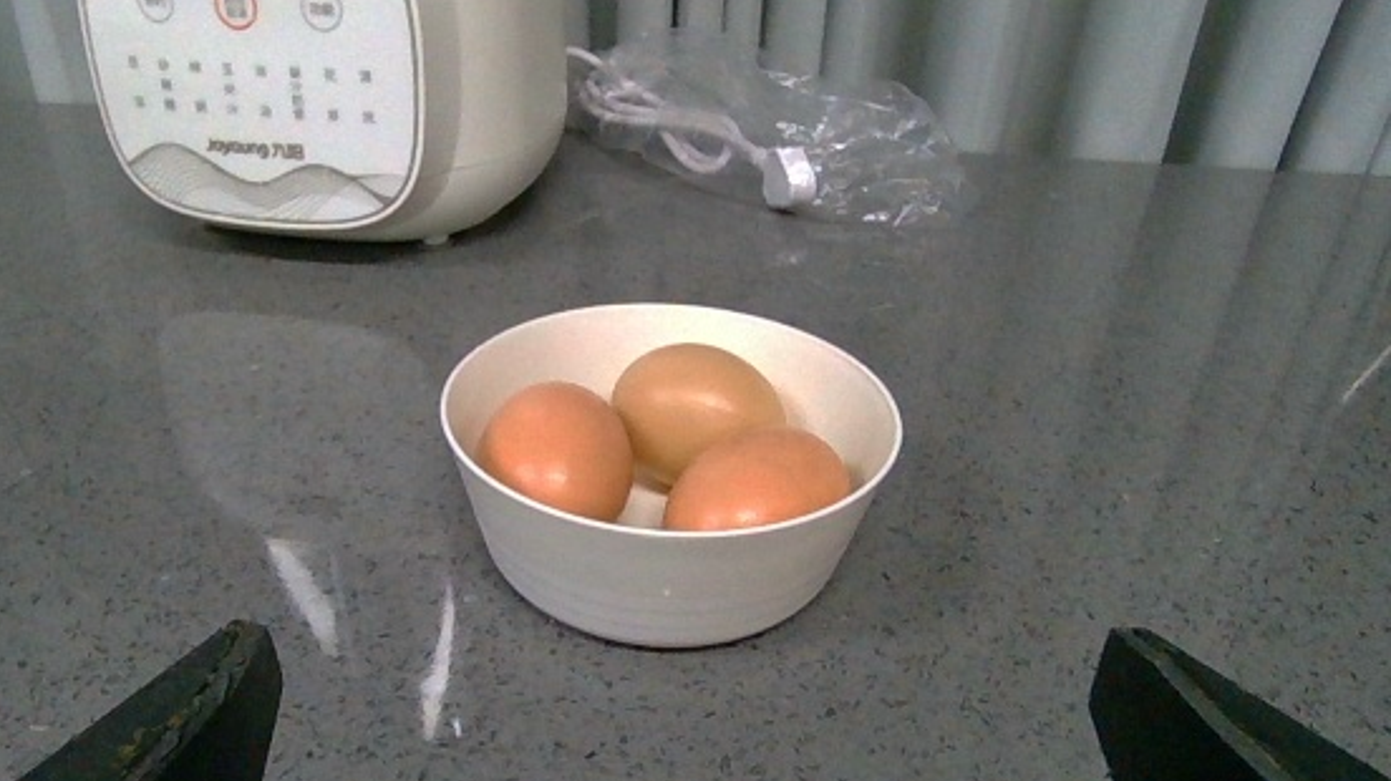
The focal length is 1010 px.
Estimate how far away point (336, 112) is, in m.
0.41
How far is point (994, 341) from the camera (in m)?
0.41
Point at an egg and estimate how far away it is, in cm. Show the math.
Position in the image: (553, 442)
Edges: (491, 416), (634, 473)
Span in pixels = √((634 - 491)² + (473 - 416)²) = 154 px
True span ≈ 4.1 cm
Distance = focal length × true span / span in pixels = 1010 × 4.1 / 154 = 26.9 cm
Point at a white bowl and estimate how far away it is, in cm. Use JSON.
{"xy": [631, 580], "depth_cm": 22.6}
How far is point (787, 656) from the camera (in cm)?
24.8
